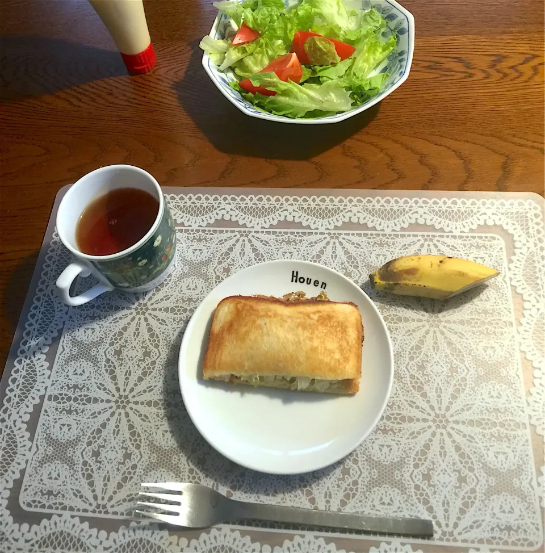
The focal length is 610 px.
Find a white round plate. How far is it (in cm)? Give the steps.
Position in the image: (286, 411)
Opposite edges: (243, 464), (339, 273)
Size in pixels = √((339 − 243)² + (464 − 273)²) = 214 px
Physical size ≈ 15.0 cm
Depth = focal length × physical size / size in pixels = 610 × 15.0 / 214 = 42.8 cm
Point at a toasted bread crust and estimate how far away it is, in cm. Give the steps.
Position in the image: (285, 340)
Opposite edges: (209, 336), (361, 343)
Size in pixels = √((361 − 209)² + (343 − 336)²) = 152 px
Physical size ≈ 10.8 cm
Depth = focal length × physical size / size in pixels = 610 × 10.8 / 152 = 43.3 cm
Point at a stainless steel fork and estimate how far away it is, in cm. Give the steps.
Position in the image: (226, 509)
Opposite edges: (139, 502), (432, 530)
Size in pixels = √((432 − 139)² + (530 − 502)²) = 294 px
Physical size ≈ 19.8 cm
Depth = focal length × physical size / size in pixels = 610 × 19.8 / 294 = 41.1 cm
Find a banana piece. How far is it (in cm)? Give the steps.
Position in the image: (430, 276)
Opposite edges: (369, 278), (498, 273)
Size in pixels = √((498 − 369)² + (278 − 273)²) = 129 px
Physical size ≈ 9.9 cm
Depth = focal length × physical size / size in pixels = 610 × 9.9 / 129 = 46.8 cm
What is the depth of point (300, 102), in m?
0.549
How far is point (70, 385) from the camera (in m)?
0.464
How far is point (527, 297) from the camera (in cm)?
47.4
